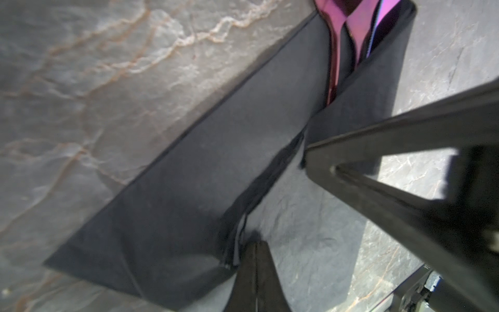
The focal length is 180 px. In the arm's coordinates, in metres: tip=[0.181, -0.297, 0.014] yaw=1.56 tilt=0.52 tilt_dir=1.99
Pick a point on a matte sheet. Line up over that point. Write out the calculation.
Matte sheet: at (156, 247)
Where the gripper would land: (250, 253)
Gap right in the picture ~ -0.043 m
Gap up in the picture ~ 0.020 m
Picture right, in the arm's axes = (cos(yaw), sin(yaw)) = (cos(1.56), sin(1.56)) = (0.011, 1.000)
Picture up, in the arm's axes = (-sin(yaw), cos(yaw)) = (-1.000, 0.011)
Move = gap right * picture right + gap up * picture up = -0.043 * (0.011, 1.000) + 0.020 * (-1.000, 0.011) = (-0.020, -0.043) m
Target = tip + move = (0.181, -0.297) + (-0.020, -0.043) = (0.161, -0.340) m
Distance to move = sqrt((-0.020)**2 + (-0.043)**2) = 0.047 m
Already lined up (within 0.02 m)? 0.047 >= 0.02, so no
